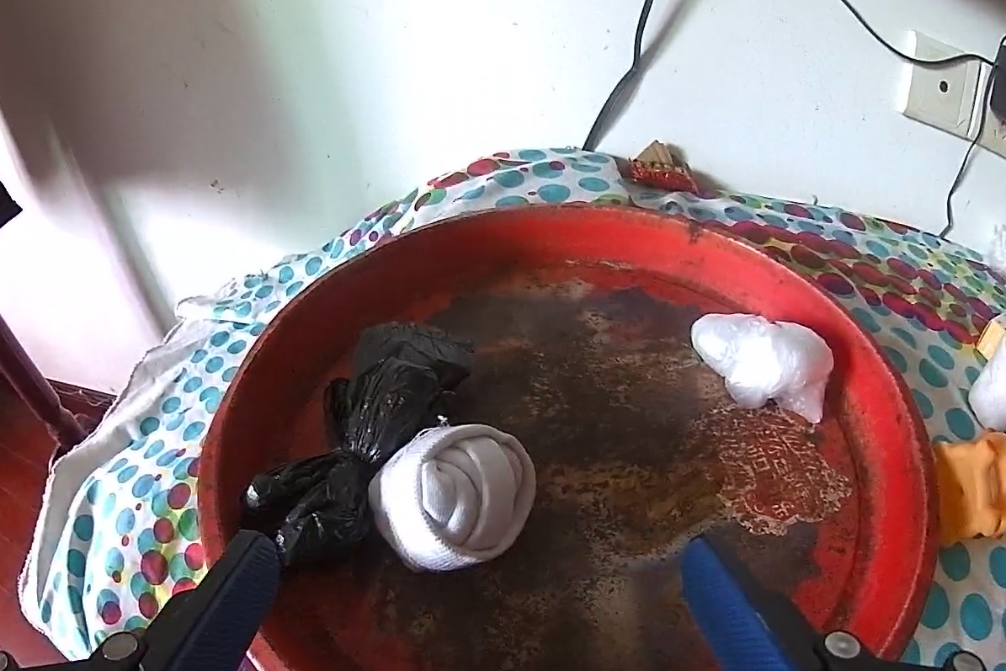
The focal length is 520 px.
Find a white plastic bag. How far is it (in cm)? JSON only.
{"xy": [764, 359], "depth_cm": 21.2}
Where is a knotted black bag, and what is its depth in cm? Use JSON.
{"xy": [371, 410], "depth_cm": 20.3}
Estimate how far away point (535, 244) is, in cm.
32.7
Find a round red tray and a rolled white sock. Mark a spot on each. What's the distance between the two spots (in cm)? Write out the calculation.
Round red tray: pixel (895, 410), depth ≈ 18.4 cm
Rolled white sock: pixel (455, 498), depth ≈ 16.5 cm
Difference across the image ≈ 20.2 cm
Depth difference = 18.4 - 16.5 = 1.9 cm
Straight-line distance = √(difference across the image² + depth difference²) = √(20.2² + 1.9²) = 20.3 cm
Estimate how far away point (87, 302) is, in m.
0.795
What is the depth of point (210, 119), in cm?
48.1
